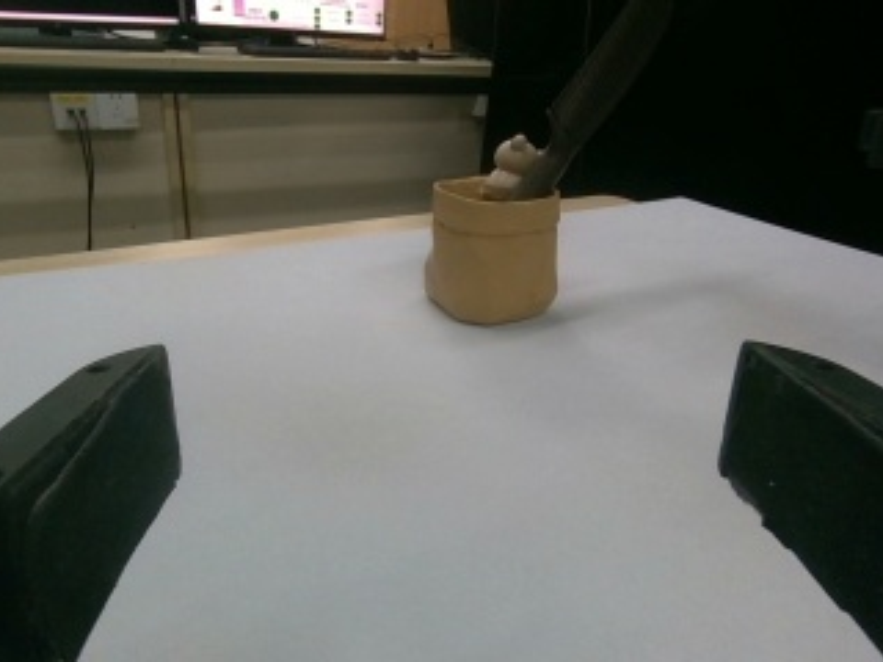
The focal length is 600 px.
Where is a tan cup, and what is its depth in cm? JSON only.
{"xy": [492, 255], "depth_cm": 34.2}
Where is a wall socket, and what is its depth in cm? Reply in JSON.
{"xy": [111, 106], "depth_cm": 131.4}
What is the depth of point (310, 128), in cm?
158.7
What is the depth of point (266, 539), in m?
0.20
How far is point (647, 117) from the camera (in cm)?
122.4
